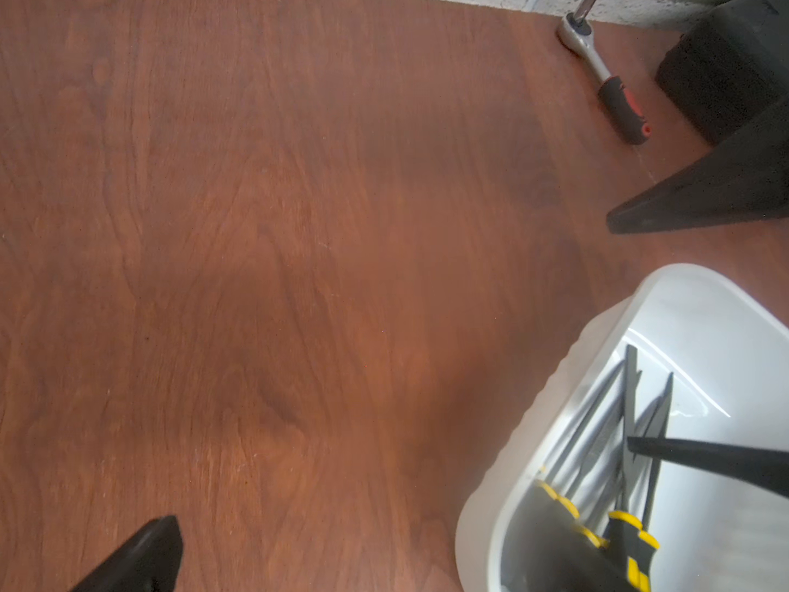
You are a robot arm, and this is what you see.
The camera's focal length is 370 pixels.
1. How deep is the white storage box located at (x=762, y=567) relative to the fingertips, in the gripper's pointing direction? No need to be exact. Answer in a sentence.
Along the tool axis, the white storage box located at (x=762, y=567) sits beyond the tool tip by 74 millimeters.
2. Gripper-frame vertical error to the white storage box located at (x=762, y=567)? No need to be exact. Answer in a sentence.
In the end effector frame, the vertical misalignment between the approach axis and the white storage box located at (x=762, y=567) is 149 millimeters down.
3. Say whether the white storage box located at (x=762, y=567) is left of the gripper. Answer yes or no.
No.
